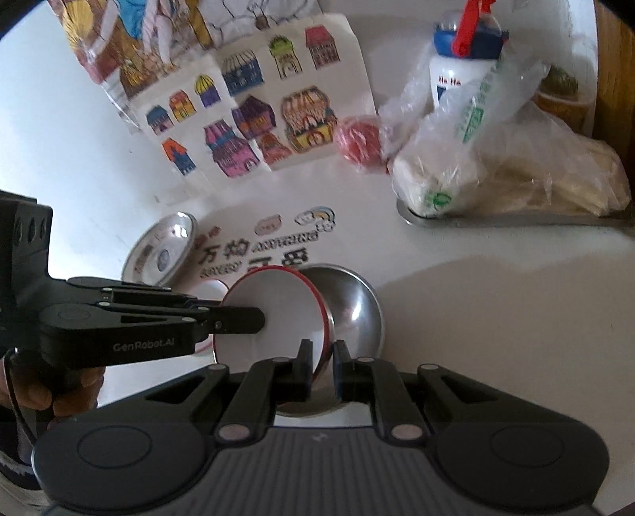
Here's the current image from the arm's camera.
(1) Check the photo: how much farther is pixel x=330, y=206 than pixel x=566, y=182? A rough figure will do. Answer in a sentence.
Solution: Pixel x=330, y=206 sits 16 cm further back.
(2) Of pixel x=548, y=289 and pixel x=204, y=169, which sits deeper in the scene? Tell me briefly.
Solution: Farther: pixel x=204, y=169
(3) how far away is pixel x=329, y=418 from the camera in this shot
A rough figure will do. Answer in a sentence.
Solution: I'd estimate 21 cm.
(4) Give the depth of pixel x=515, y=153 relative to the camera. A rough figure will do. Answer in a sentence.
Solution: That's 21 cm.
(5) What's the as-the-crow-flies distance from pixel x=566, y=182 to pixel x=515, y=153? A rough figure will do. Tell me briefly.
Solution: Close to 7 cm.
